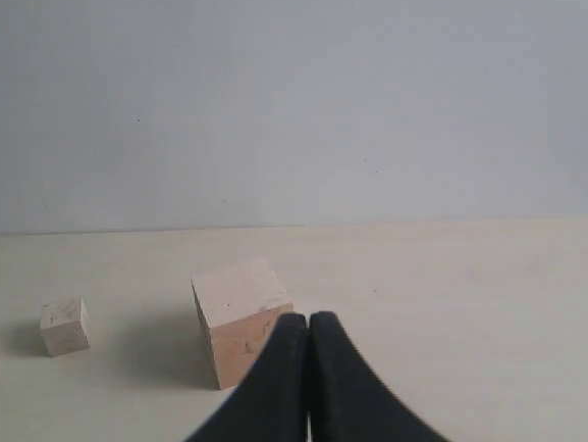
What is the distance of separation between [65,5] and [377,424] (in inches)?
24.96

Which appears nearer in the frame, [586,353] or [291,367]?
[291,367]

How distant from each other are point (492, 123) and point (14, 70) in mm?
595

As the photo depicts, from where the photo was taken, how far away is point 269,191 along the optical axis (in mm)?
697

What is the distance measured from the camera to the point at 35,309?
604mm

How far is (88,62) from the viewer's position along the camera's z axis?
0.610 m

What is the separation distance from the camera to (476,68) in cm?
59.8

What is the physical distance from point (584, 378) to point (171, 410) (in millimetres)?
390

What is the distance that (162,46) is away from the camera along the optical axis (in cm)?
59.7

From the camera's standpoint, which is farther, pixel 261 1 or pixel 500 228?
pixel 500 228

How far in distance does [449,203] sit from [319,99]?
9.35 inches

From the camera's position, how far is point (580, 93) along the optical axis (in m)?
0.610

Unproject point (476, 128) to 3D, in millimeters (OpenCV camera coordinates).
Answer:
(233, -118, 638)

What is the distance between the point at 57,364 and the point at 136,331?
8.1 centimetres

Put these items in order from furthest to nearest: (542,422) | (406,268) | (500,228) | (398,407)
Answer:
(500,228) > (406,268) > (542,422) > (398,407)

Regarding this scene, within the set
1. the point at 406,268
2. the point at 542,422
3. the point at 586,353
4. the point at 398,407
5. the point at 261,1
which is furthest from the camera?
the point at 406,268

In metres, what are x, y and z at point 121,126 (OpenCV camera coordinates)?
(-0.222, -0.123, 0.653)

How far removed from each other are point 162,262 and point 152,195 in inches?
4.05

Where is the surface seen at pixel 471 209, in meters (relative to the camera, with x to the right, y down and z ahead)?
(0.249, -0.016, 0.703)

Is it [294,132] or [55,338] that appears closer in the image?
[55,338]

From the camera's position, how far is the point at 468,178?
67.7 cm

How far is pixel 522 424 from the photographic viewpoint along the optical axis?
444mm

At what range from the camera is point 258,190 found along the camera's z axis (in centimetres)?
69.7
